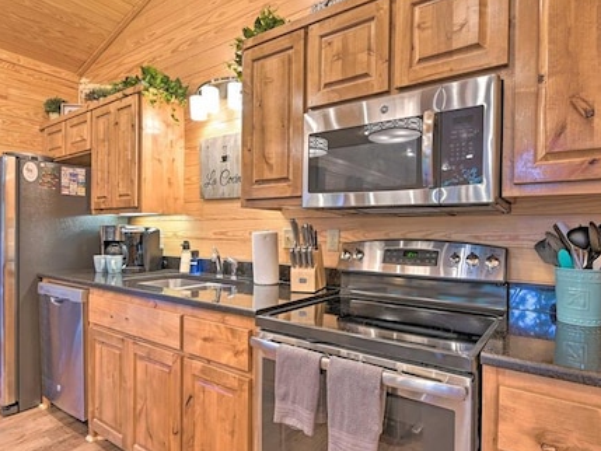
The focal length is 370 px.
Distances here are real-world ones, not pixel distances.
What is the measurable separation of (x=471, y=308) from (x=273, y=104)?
128cm

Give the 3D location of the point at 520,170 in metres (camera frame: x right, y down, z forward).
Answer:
(0.70, -0.17, 1.11)

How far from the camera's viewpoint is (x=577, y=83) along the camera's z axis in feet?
3.32

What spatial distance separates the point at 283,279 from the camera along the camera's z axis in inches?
83.9

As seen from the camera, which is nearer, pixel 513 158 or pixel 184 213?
pixel 513 158

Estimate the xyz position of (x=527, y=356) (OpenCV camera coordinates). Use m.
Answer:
(0.57, 0.33, 0.86)

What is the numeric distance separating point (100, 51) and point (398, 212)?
334cm

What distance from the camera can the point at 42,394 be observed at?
2.72 m

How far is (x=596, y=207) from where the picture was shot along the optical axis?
1.25 m

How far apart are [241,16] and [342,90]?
138 centimetres

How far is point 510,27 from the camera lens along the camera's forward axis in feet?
3.74

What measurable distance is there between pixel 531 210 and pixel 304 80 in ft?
3.64

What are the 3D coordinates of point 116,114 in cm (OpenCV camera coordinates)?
(-126, -77, 273)

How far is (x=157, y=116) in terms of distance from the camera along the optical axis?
2.66 meters

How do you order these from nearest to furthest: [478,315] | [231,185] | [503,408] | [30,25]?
[503,408] < [478,315] < [231,185] < [30,25]

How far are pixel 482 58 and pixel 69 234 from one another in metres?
2.90

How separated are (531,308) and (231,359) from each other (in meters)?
1.18

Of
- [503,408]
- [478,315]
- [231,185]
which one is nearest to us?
[503,408]

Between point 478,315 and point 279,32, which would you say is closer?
point 478,315

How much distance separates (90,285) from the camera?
2240 millimetres

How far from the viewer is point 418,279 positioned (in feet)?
5.11

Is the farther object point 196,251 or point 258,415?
point 196,251

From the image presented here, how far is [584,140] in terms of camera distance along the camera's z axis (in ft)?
3.28
